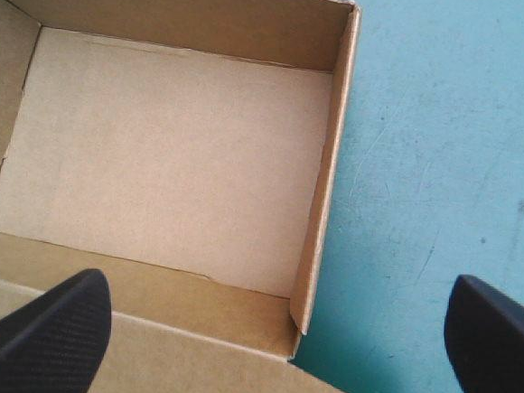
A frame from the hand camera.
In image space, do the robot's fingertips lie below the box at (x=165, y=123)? Yes.
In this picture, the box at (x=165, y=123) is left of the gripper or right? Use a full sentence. To grasp the box at (x=165, y=123), the jaws have to slide left.
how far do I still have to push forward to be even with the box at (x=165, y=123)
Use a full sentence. For the fingertips to be even with the box at (x=165, y=123), the arm must advance 258 millimeters.
